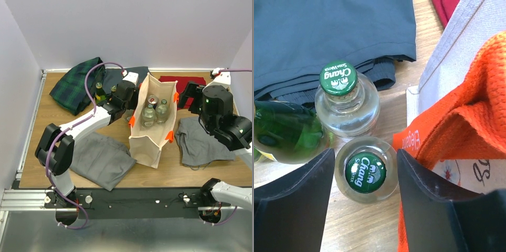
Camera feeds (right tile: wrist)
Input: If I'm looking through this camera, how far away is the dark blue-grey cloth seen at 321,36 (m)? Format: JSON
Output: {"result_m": 0.300}
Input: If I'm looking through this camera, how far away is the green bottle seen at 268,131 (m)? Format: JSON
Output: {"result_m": 0.157}
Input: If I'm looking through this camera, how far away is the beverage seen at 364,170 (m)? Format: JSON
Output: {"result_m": 0.129}
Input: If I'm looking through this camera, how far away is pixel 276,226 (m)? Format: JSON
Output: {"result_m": 0.061}
